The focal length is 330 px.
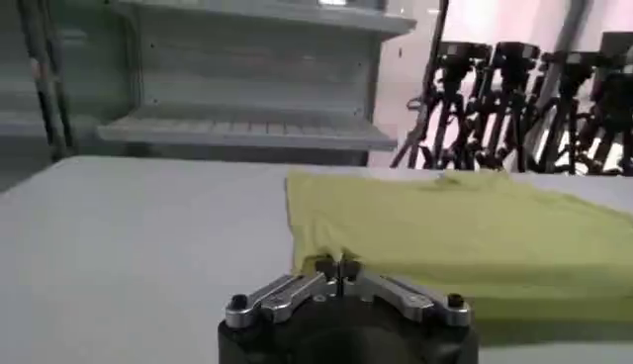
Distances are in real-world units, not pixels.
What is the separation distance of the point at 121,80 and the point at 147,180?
0.84 meters

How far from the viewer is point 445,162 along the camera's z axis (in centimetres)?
123.1

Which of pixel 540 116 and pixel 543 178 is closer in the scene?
pixel 543 178

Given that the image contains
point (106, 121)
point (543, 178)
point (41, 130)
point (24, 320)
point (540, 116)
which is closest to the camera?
point (24, 320)

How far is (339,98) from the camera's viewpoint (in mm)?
1351

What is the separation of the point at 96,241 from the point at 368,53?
121.8 cm

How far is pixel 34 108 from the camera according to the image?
1.01 metres

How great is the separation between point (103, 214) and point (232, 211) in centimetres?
14.6

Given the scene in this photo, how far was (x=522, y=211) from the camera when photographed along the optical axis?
479mm

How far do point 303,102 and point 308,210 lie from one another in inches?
38.77

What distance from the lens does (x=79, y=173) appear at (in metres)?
0.47

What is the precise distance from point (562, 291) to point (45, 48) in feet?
3.39

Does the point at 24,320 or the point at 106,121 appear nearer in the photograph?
the point at 24,320

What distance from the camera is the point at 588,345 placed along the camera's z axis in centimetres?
25.5

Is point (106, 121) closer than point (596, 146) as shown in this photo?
Yes

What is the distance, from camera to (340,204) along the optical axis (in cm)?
45.2

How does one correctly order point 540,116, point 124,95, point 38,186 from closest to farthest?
point 38,186 < point 124,95 < point 540,116

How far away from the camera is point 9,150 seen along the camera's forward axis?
3.939 feet

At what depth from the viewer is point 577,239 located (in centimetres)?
41.0

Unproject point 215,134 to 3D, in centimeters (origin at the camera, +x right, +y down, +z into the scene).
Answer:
(-30.7, -15.6, 97.8)

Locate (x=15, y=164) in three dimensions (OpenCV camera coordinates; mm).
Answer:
(-1139, -81, 1222)

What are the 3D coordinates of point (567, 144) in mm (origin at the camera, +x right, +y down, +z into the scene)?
(1083, -178, 1403)

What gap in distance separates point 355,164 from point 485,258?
1108mm
